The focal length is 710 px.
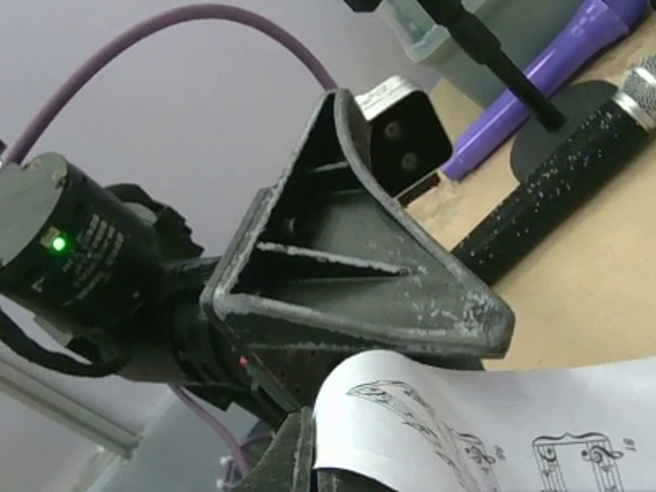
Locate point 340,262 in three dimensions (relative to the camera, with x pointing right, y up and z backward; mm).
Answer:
(4, -5, -206)

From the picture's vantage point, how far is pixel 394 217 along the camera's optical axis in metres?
0.21

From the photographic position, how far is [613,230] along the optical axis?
497mm

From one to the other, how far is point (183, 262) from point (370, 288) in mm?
129

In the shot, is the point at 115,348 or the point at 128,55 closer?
the point at 115,348

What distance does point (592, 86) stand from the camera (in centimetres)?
59.0

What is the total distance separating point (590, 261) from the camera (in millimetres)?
496

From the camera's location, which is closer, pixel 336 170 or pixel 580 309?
pixel 336 170

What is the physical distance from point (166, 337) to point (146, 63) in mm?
590

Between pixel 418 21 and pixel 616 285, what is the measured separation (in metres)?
0.32

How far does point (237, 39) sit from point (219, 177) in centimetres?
16.6

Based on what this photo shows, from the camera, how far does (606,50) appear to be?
0.63m

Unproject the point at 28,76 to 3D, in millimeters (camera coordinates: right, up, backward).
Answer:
(-326, 184, -759)

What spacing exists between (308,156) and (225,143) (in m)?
0.64

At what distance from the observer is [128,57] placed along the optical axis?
2.631 ft

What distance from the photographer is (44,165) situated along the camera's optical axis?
271mm

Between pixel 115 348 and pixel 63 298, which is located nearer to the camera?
pixel 63 298

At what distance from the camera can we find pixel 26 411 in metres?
0.92

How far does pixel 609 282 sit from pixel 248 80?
20.54 inches

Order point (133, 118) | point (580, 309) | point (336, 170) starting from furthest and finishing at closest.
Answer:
point (133, 118)
point (580, 309)
point (336, 170)

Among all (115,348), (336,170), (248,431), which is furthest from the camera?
(248,431)

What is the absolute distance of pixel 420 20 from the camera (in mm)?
646

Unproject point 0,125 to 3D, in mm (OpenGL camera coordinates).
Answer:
(-357, 132, -762)
